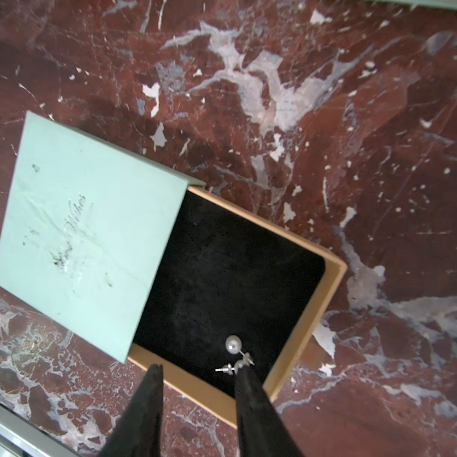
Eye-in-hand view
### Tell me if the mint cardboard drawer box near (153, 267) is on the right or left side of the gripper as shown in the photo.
left

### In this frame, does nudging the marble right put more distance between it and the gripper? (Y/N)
Y

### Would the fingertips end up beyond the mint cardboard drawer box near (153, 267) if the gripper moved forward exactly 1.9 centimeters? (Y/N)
N

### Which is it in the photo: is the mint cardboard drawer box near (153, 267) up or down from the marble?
down

